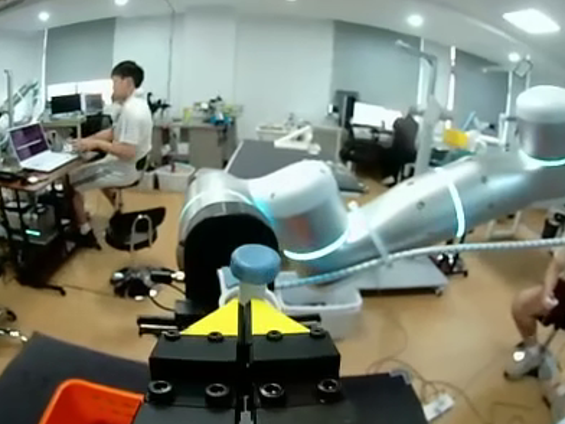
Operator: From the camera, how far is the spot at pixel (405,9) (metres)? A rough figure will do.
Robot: 3.13 metres or so.
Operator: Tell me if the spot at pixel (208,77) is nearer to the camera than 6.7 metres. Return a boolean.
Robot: true
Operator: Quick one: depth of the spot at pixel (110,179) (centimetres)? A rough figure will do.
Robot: The camera is 191 centimetres from the spot at pixel (110,179).
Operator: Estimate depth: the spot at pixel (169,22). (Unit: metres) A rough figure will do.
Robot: Around 4.02 metres.
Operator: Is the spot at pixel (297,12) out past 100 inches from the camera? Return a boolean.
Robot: true
